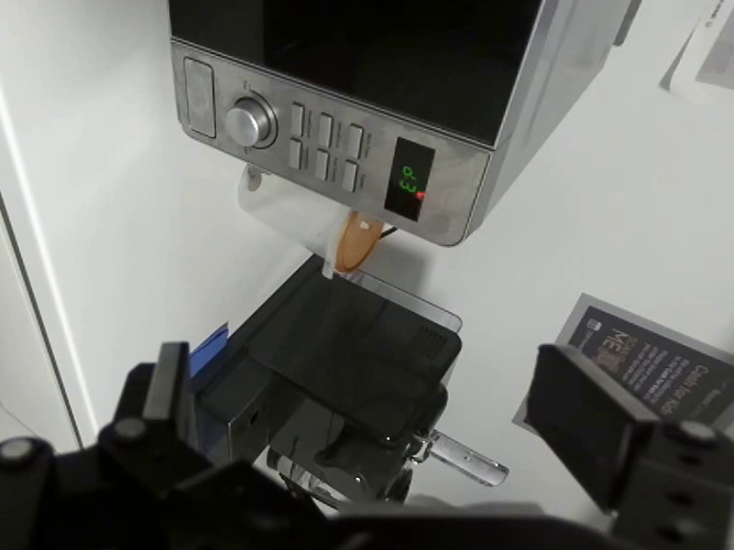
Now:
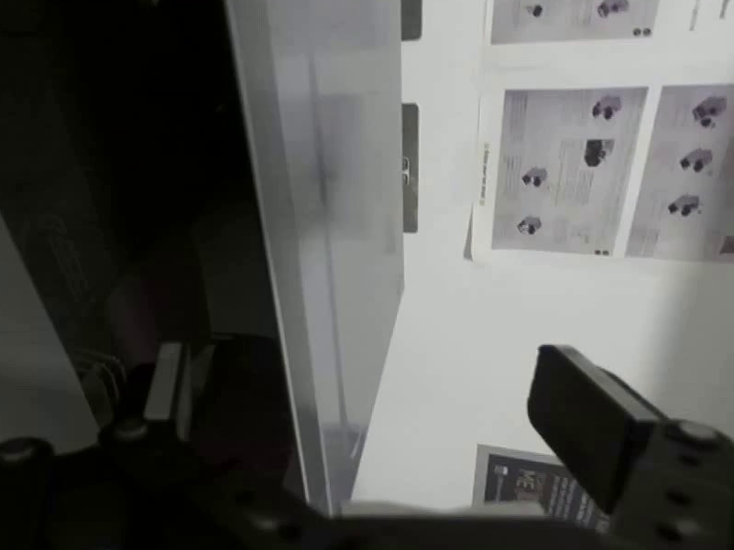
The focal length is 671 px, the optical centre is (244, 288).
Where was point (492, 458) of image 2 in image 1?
[590, 310]
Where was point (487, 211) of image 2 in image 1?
[710, 36]
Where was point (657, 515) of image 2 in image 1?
on the gripper
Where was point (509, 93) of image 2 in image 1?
out of view
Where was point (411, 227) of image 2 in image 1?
[619, 39]
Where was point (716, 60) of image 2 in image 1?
out of view
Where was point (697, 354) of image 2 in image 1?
out of view
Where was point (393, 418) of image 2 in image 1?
[511, 245]
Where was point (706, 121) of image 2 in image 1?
out of view
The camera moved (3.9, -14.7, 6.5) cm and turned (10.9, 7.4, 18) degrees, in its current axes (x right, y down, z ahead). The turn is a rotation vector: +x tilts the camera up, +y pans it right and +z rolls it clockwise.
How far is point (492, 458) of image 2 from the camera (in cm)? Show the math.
Match in image 1: (590, 310)
Lens distortion: small
With the camera's turn undone = (590, 310) rotated by (-10.9, -7.4, -18) degrees = (500, 342)
Parallax in y = 342 − 458 = -116 px
Pixels from centre = 342 − 288 = 54 px
Depth = (focal length × move down − pixels from centre × move ahead) / parallax = (671 × (-14.7) − 54 × 6.5) / (-116) = (-9863.7 − 351) / (-116) = -10214.7 / (-116) = 88.1 cm
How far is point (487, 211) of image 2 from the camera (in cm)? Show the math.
Match in image 1: (710, 36)
Lens distortion: small
With the camera's turn undone = (710, 36) rotated by (-10.9, -7.4, -18) degrees = (501, 83)
Parallax in y = 83 − 211 = -128 px
Pixels from centre = 83 − 288 = -205 px
Depth = (focal length × move down − pixels from centre × move ahead) / parallax = (671 × (-14.7) − (-205) × 6.5) / (-128) = (-9863.7 − (-1332.5)) / (-128) = -8531.2 / (-128) = 66.7 cm
